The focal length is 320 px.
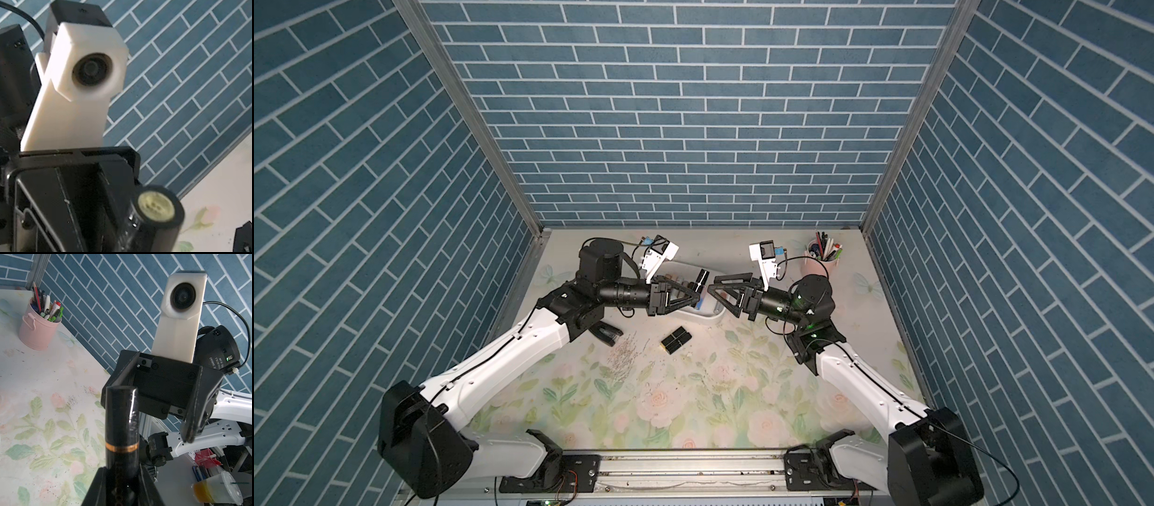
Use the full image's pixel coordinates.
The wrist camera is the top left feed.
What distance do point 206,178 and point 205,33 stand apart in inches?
12.51

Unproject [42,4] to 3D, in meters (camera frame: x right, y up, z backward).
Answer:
(-0.181, 0.244, -0.677)

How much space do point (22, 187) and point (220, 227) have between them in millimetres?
500

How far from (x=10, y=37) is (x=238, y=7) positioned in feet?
2.245

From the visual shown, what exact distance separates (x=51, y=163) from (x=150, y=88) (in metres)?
0.603

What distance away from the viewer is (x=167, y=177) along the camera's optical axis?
0.808 m

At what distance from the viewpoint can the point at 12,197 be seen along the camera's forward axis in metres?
0.178

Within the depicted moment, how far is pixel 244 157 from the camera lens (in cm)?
69.3

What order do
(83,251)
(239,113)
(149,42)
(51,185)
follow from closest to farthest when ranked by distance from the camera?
(83,251), (51,185), (149,42), (239,113)

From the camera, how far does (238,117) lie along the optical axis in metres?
0.819

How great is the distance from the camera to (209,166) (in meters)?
0.828

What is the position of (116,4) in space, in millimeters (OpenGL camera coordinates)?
(-22, 254, -709)

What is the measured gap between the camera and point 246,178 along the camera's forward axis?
637 mm

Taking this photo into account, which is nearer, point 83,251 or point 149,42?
point 83,251

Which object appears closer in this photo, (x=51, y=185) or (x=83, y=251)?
(x=83, y=251)

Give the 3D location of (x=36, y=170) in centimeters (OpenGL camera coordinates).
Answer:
(-4.8, -2.3, -17.0)

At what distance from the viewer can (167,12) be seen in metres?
0.735

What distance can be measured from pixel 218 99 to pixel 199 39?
0.480 ft

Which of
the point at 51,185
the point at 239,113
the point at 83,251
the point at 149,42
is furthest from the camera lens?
the point at 239,113

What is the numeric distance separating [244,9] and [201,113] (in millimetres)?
255

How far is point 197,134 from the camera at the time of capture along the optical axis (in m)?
0.805

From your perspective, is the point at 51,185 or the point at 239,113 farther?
the point at 239,113

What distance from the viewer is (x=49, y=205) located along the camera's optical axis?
0.158m
